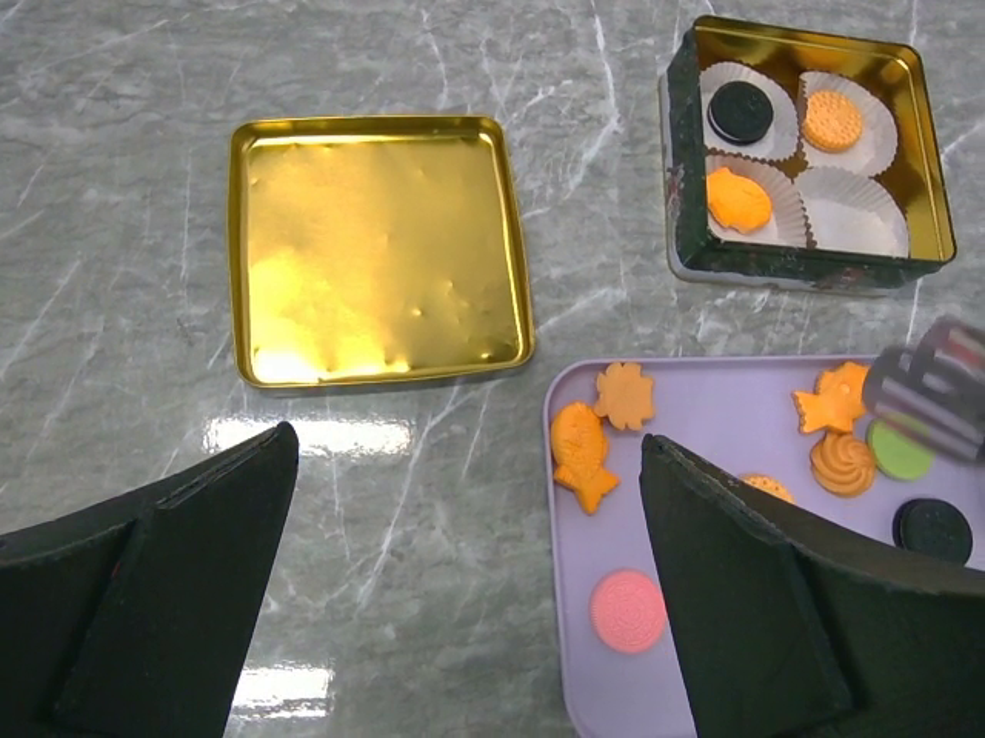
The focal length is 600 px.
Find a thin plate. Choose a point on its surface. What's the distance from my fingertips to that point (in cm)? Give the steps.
Where the fingertips would meet: pixel (466, 444), depth ≈ 14.9 cm
Thin plate: pixel (377, 262), depth ≈ 37.7 cm
Ahead = object depth - fingertip depth = 37.7 - 14.9 = 22.8 cm
Right of the fingertips ≈ -6.4 cm
Down from the fingertips ≈ -8.7 cm
Distance = sqrt(ahead^2 + right^2 + down^2) = sqrt(22.8^2 + (-6.4)^2 + (-8.7)^2) = 25.2 cm
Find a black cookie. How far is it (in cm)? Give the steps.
Location: (741, 108)
Edge pixels: (711, 99), (768, 127)
Size in the image = sqrt((768 - 711)^2 + (127 - 99)^2) = 64 px
Real size ≈ 4.5 cm
Distance = focal length * real size / size in the image = 600 * 4.5 / 64 = 42.2 cm
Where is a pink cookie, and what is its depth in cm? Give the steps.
Location: (627, 600)
Edge pixels: (599, 583), (656, 639)
Size in the image = sqrt((656 - 599)^2 + (639 - 583)^2) = 80 px
Real size ≈ 4.4 cm
Distance = focal length * real size / size in the image = 600 * 4.4 / 80 = 33.0 cm
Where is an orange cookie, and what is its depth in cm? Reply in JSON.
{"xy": [833, 122], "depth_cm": 43.6}
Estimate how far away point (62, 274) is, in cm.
35.1
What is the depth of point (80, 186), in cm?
36.5
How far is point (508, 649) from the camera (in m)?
0.33
